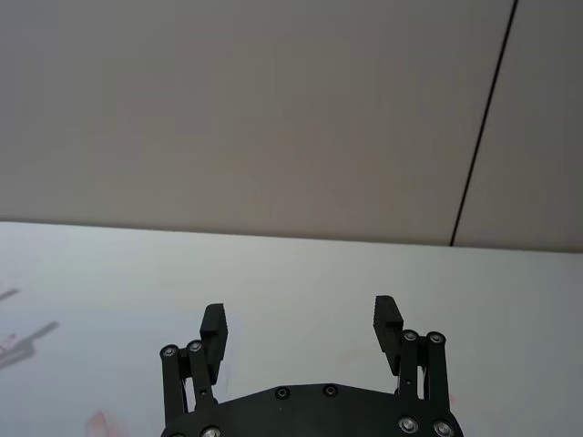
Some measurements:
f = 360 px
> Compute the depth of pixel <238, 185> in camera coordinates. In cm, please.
44.8 centimetres.
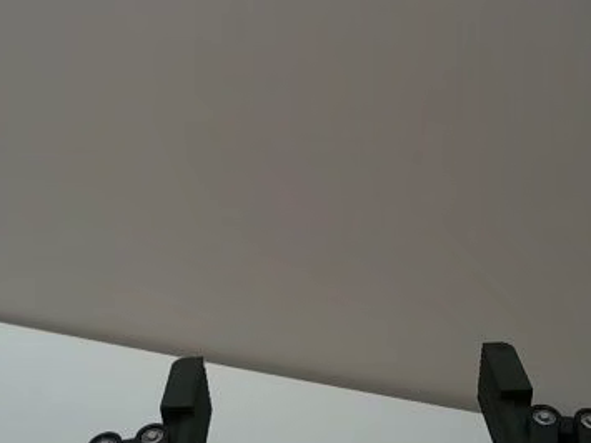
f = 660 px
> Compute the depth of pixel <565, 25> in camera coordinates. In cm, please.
31.4 centimetres.
